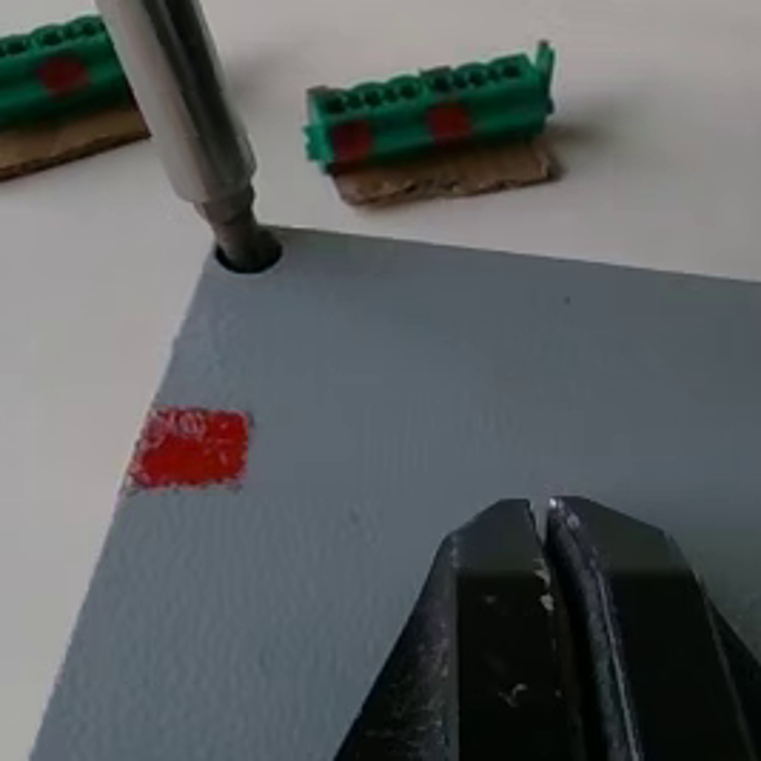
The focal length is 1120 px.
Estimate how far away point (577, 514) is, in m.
0.10
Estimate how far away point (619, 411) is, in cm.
11.2
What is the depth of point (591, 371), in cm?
11.5
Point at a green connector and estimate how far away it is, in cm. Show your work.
Pixel: (477, 101)
Opposite edges: (305, 137), (548, 88)
Apparent size = √((548 - 305)² + (137 - 88)²) = 248 px
Physical size ≈ 4.6 cm
Depth = focal length × physical size / apparent size = 1120 × 4.6 / 248 = 20.8 cm
